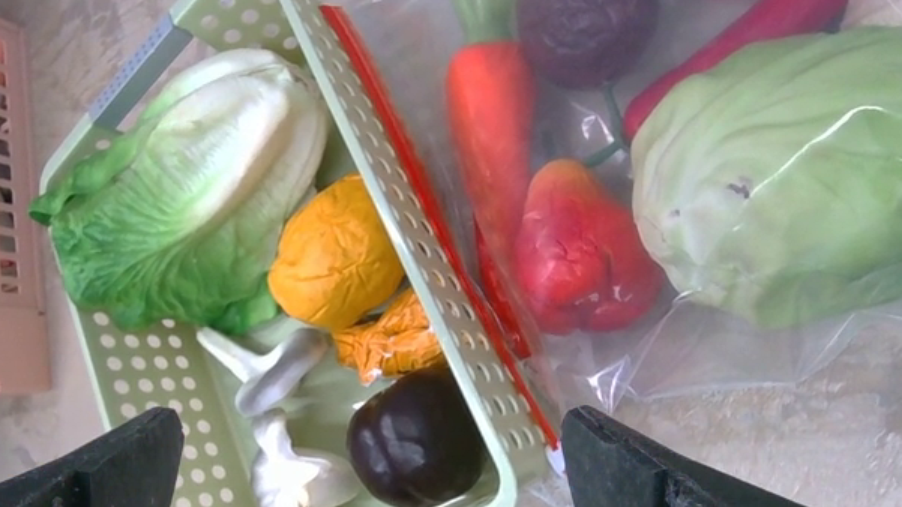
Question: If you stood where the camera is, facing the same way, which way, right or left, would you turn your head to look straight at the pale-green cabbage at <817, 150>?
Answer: Right.

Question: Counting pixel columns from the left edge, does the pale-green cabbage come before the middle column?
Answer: No.

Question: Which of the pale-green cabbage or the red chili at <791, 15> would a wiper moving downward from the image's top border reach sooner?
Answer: The red chili.

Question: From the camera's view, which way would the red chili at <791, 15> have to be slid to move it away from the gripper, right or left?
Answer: Right.

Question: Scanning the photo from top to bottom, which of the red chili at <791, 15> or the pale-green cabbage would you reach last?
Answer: The pale-green cabbage.

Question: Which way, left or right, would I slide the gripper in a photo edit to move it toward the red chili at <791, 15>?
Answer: Right.

